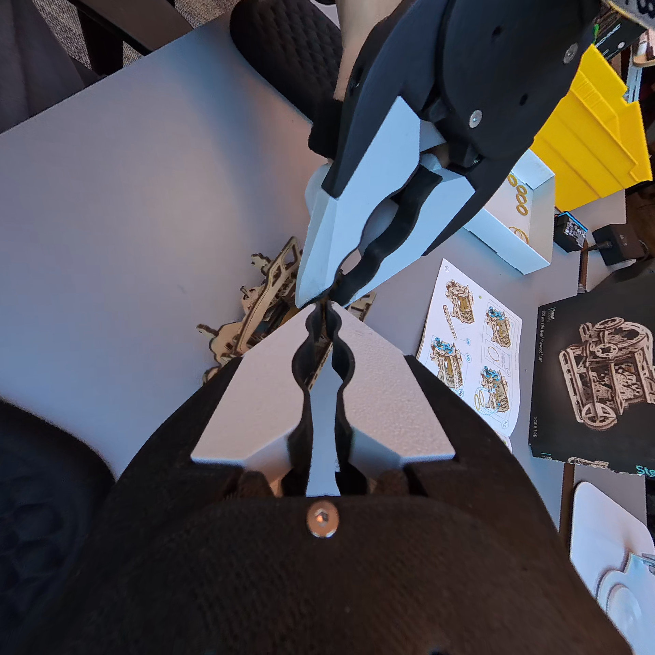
Estimate the distance that separates pixel (45, 519) and pixel (495, 344). [mm] Number only.
388

distance camera pixel (120, 214)
[mm] Number only.
192

Estimate depth: pixel (495, 344). [mm] Number only.
321

Along the viewing direction, how far away is pixel (45, 519)? [mm] Number only.
130

